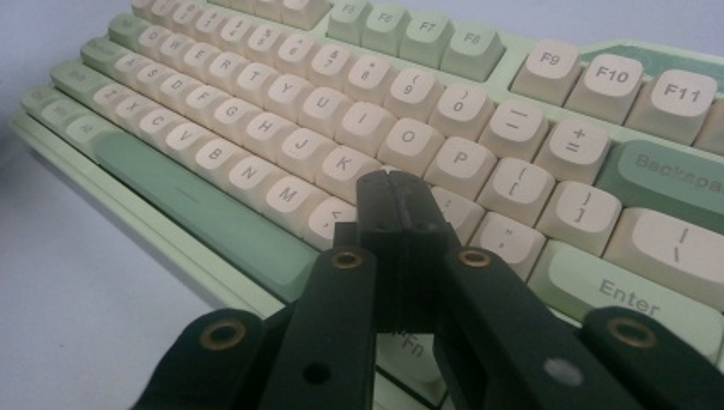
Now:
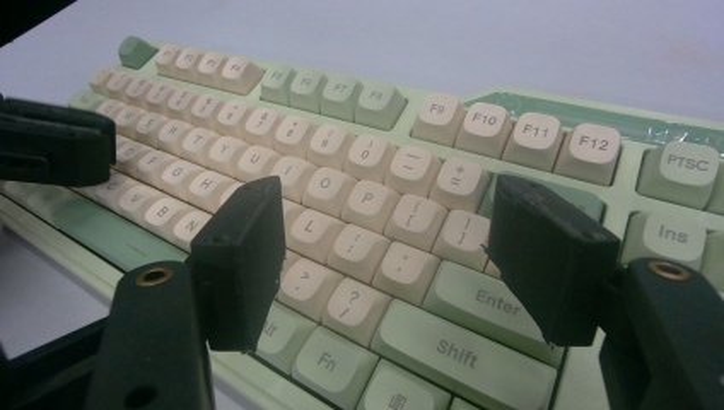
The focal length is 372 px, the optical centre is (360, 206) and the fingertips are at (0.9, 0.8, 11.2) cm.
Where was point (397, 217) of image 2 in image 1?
[497, 183]
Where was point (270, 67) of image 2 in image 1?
[341, 0]
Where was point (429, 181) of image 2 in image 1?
[536, 145]
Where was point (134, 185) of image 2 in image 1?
[181, 122]
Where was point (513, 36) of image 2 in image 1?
out of view
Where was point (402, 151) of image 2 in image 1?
[505, 106]
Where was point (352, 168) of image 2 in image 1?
[439, 121]
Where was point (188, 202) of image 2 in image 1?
[243, 146]
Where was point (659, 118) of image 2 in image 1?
out of view
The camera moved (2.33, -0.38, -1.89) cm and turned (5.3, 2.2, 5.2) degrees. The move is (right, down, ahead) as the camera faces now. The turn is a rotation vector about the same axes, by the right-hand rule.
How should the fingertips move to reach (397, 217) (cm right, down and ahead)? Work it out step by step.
Match in image 1: (497, 183)
Lens distortion: small
Without the rotation = (497, 183) rotated by (-5.3, -2.2, -5.2) degrees = (480, 206)
Parallax in x = 480 − 397 = 83 px
Pixels from centre = 480 − 360 = 120 px
Depth = (focal length × move right − pixels from centre × move ahead) ÷ parallax = (372 × 2.33 − 120 × (-1.89)) ÷ 83 = (866.76 − (-226.8)) ÷ 83 = 1093.56 ÷ 83 = 13.2 cm
Right of the camera = (x − centre x) × depth ÷ focal length = (397 − 360) × 13.2 ÷ 372 = 1.3 cm
Down from the camera = (y − centre y) × depth ÷ focal length = (217 − 206) × 13.2 ÷ 372 = 0.4 cm
Offset = (right, down, depth) − fingertips = (1.3, 0.4, 13.2) − (0.9, 0.8, 11.2) = (0.4, -0.4, 2.0) cm
Would the fingertips close on that exact spot? no
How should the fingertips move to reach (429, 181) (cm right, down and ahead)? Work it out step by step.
Match in image 1: (536, 145)
Lens distortion: small
Without the rotation = (536, 145) rotated by (-5.3, -2.2, -5.2) degrees = (512, 166)
Parallax in x = 512 − 429 = 83 px
Pixels from centre = 512 − 360 = 152 px
Depth = (focal length × move right − pixels from centre × move ahead) ÷ parallax = (372 × 2.33 − 152 × (-1.89)) ÷ 83 = (866.76 − (-287.28)) ÷ 83 = 1154.04 ÷ 83 = 13.9 cm
Right of the camera = (x − centre x) × depth ÷ focal length = (429 − 360) × 13.9 ÷ 372 = 2.6 cm
Down from the camera = (y − centre y) × depth ÷ focal length = (181 − 206) × 13.9 ÷ 372 = -0.9 cm
Offset = (right, down, depth) − fingertips = (2.6, -0.9, 13.9) − (0.9, 0.8, 11.2) = (1.7, -1.7, 2.7) cm
Would the fingertips close on that exact spot? no
